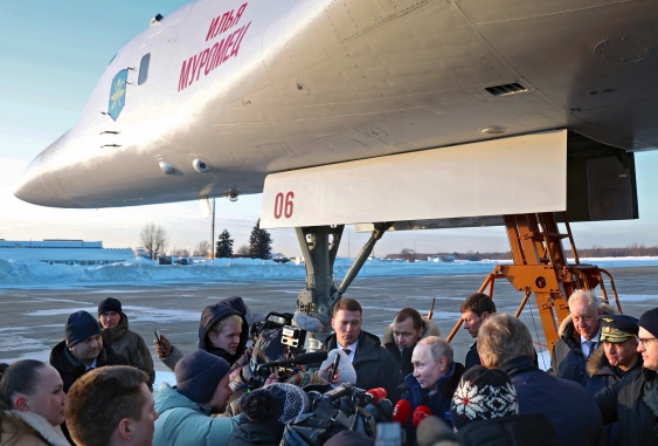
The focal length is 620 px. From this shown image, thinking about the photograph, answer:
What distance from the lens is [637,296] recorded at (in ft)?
60.3

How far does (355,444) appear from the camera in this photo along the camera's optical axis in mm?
1756

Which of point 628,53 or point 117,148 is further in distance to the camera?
point 117,148

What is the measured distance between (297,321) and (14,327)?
10377 millimetres

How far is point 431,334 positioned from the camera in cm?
458

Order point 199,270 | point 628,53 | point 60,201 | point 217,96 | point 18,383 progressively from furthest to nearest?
point 199,270, point 60,201, point 217,96, point 628,53, point 18,383

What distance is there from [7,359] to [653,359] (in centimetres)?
830

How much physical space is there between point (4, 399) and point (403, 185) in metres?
4.36

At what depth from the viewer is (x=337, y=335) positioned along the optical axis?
4.04m

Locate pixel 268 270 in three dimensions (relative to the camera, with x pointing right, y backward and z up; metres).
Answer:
(-3.79, -38.99, -3.00)

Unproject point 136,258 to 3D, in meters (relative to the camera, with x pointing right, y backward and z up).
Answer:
(-19.37, -63.47, -3.51)

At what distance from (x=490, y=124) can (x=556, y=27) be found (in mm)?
1601

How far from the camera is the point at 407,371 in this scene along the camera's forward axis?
455cm

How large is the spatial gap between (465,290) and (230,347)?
740 inches

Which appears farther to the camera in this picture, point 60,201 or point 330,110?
point 60,201

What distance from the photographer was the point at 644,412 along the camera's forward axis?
2469 millimetres

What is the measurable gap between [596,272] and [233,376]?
428cm

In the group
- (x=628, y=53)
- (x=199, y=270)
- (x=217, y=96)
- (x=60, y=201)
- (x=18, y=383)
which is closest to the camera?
(x=18, y=383)

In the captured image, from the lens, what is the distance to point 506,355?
253 centimetres

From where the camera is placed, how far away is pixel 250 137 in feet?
21.6

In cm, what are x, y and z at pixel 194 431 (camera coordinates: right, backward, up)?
(-53, -250, -82)

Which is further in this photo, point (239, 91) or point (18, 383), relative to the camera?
point (239, 91)

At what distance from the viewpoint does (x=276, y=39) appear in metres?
5.27
